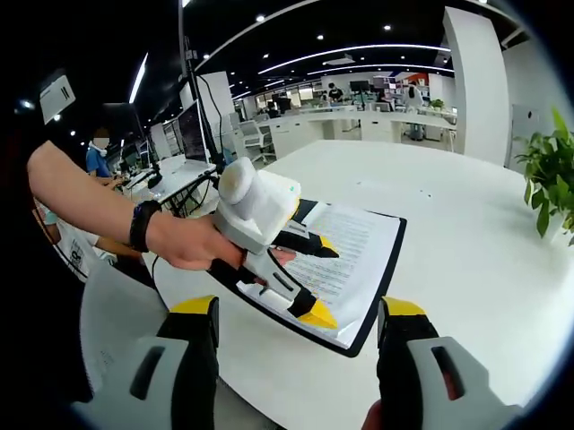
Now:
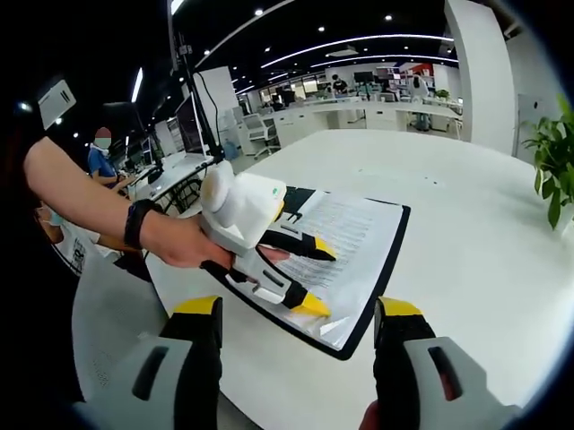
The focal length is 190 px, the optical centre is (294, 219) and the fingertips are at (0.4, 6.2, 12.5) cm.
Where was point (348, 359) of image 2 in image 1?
[354, 357]
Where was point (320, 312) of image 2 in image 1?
[328, 322]
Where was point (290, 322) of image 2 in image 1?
[297, 323]
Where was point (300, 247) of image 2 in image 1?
[307, 246]
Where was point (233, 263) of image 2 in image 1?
[244, 262]
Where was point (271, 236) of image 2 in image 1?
[282, 236]
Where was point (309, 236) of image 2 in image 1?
[315, 235]
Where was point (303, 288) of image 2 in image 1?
[312, 296]
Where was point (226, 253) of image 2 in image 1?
[238, 251]
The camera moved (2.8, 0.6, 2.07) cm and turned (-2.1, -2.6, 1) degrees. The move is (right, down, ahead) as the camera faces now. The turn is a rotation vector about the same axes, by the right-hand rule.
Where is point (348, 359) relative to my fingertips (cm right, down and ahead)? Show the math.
In image 1: (354, 357)
Lens distortion: too large to triangulate
Estimated depth ≈ 16.7 cm
Right of the camera ≈ 6.2 cm
Down from the camera ≈ 16.0 cm
From the fingertips = (right, down, depth) − fingertips = (6.2, 16.0, 16.7) − (0.4, 6.2, 12.5) = (5.8, 9.8, 4.2) cm
Between the fingers? no
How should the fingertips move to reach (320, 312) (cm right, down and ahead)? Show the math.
In image 1: (328, 322)
Lens distortion: too large to triangulate
Estimated depth ≈ 20.1 cm
Right of the camera ≈ 3.1 cm
Down from the camera ≈ 10.8 cm
From the fingertips = (right, down, depth) − fingertips = (3.1, 10.8, 20.1) − (0.4, 6.2, 12.5) = (2.7, 4.6, 7.6) cm
Between the fingers? no
